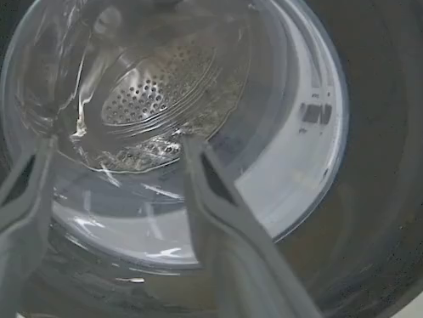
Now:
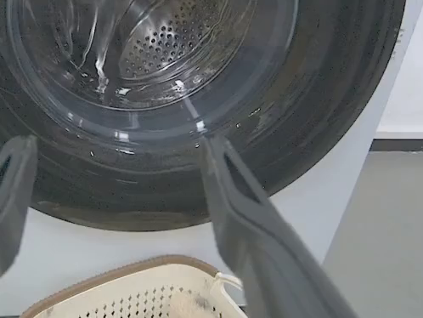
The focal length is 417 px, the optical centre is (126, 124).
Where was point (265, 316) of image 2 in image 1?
on the gripper
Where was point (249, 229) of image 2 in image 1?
on the gripper
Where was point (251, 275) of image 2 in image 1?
on the gripper
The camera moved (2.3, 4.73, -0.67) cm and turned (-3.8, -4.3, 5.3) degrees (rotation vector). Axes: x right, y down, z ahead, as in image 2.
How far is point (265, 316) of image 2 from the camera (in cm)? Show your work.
Same point in image 1: it moves with the camera, so can't triangulate
Depth ~ 6.2 cm
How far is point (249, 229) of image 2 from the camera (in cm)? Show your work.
Same point in image 1: it moves with the camera, so can't triangulate
Depth ~ 7.3 cm
